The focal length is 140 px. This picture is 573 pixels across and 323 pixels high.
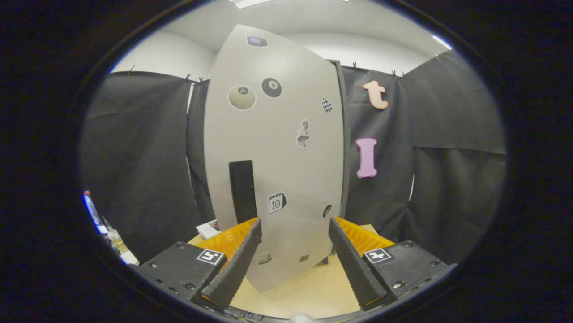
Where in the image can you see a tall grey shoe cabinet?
(278, 148)

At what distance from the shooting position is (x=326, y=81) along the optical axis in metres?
0.338

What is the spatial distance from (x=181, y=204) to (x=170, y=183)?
20.3 centimetres

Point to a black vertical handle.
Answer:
(242,191)

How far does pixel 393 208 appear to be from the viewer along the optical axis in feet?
2.983

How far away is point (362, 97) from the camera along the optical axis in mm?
896

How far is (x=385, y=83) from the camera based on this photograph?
0.814 metres

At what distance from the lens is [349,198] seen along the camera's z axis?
3.323 feet

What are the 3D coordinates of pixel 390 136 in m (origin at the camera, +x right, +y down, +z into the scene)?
(0.754, -0.226, 0.880)

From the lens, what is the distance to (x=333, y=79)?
1.192 ft

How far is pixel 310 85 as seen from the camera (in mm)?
294

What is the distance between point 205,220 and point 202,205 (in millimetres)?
169

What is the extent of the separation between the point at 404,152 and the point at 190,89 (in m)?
1.890

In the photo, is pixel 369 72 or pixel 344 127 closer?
pixel 344 127

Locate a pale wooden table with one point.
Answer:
(313, 292)

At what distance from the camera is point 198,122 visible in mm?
935

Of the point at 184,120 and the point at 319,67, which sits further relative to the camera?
the point at 184,120

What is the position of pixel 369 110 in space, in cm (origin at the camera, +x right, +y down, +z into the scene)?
(59.7, -45.4, 89.8)

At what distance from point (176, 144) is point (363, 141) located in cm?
139.7
